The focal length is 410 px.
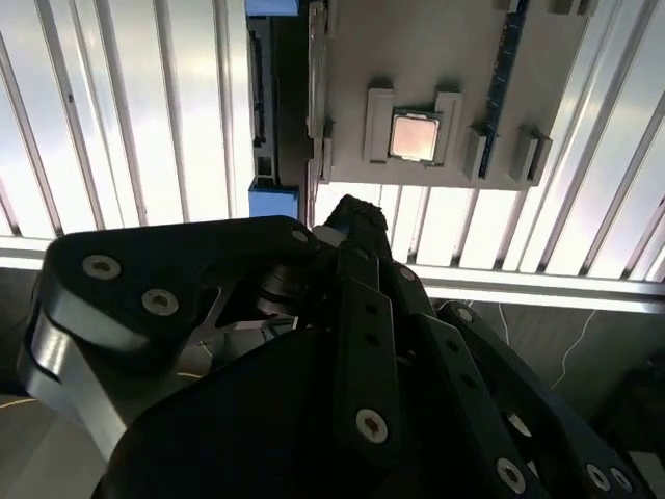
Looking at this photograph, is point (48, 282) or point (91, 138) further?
point (91, 138)

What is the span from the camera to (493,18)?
0.264 metres

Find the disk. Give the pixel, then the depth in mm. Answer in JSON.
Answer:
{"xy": [267, 104], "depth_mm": 155}

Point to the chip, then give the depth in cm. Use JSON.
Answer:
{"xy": [416, 138], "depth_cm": 29.8}

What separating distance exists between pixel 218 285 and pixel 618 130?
1.109 ft

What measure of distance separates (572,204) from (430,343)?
313mm

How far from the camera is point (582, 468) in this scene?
7.9cm

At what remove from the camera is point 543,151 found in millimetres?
287

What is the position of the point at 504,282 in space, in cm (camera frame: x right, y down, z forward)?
(16.3, 3.2, 38.5)

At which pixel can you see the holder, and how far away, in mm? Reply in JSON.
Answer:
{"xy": [416, 53], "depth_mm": 276}

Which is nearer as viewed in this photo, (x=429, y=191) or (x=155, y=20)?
(x=155, y=20)

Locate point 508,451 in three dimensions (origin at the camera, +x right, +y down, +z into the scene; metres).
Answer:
(0.031, 0.035, 0.071)

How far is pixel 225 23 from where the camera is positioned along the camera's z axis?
0.279 m

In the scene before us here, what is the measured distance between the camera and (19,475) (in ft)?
4.416

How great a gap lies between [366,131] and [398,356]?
225mm

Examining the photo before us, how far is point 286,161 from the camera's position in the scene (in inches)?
6.52

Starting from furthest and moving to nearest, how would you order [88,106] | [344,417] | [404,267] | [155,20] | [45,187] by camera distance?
1. [45,187]
2. [88,106]
3. [155,20]
4. [404,267]
5. [344,417]

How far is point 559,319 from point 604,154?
4.464ft

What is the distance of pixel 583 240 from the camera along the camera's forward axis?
36.0 cm

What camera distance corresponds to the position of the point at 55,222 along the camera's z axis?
369 mm
